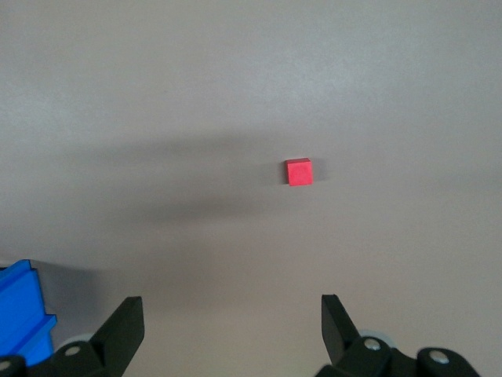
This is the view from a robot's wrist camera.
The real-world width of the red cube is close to 1.5 inches.
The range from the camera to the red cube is 18.3 inches.
